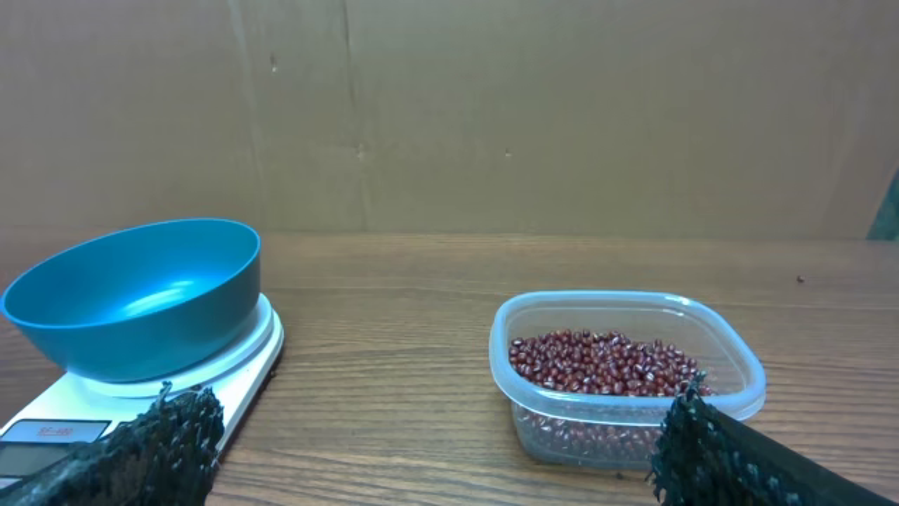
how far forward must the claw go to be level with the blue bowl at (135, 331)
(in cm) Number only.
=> 16.3
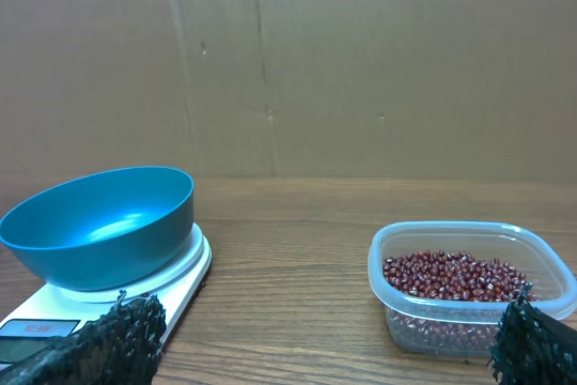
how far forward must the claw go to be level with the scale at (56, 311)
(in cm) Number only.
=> 16.9
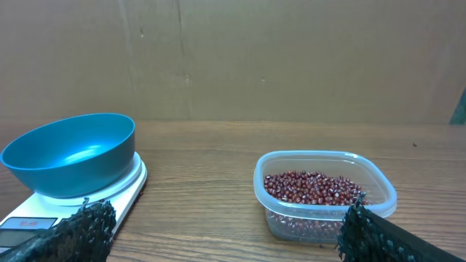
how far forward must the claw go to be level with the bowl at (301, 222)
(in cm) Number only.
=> 12.0
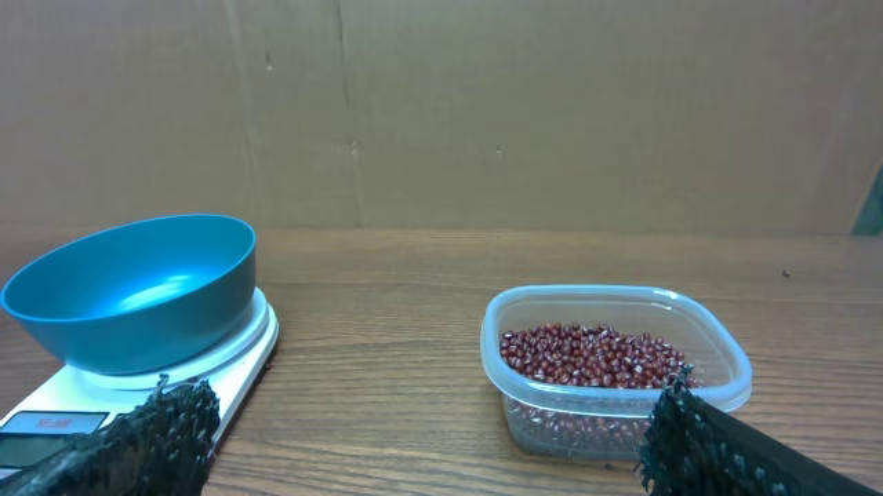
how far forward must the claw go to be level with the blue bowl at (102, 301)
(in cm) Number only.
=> 25.3
